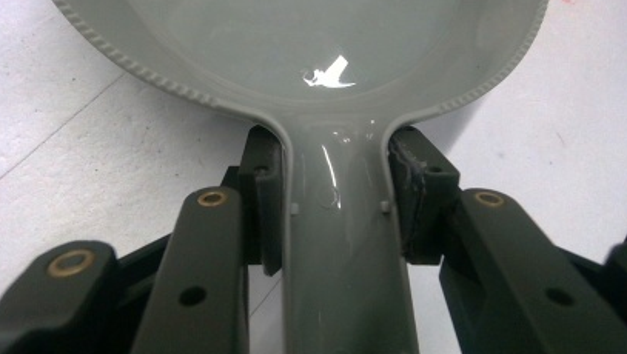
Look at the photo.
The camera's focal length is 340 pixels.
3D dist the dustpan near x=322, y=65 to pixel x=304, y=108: 0.02 m
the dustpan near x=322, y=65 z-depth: 0.12 m
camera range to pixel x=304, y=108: 0.11 m
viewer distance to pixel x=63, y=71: 0.12 m
